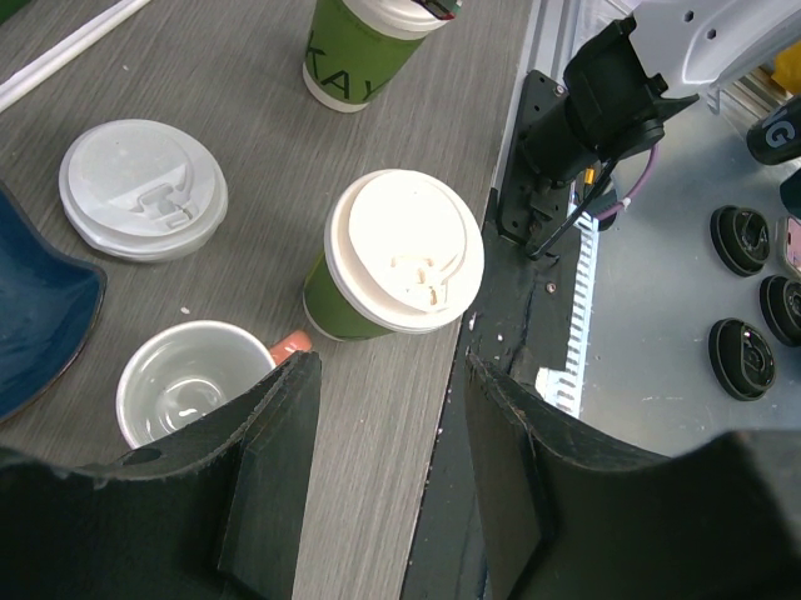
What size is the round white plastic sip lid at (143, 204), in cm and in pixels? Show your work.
Physical size ≈ 8.6 cm
Opposite edges: (143, 120), (143, 260)
Size in the image = 260 − 120 = 140 px
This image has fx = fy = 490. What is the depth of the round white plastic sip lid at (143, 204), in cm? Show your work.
Depth = focal length × physical size ÷ size in the image = 490 × 8.6 ÷ 140 = 30.1 cm
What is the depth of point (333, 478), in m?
0.32
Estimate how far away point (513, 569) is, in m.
0.09
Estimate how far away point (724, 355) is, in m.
0.51
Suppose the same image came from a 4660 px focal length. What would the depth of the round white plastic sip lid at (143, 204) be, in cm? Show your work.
Depth = focal length × physical size ÷ size in the image = 4660 × 8.6 ÷ 140 = 286.3 cm
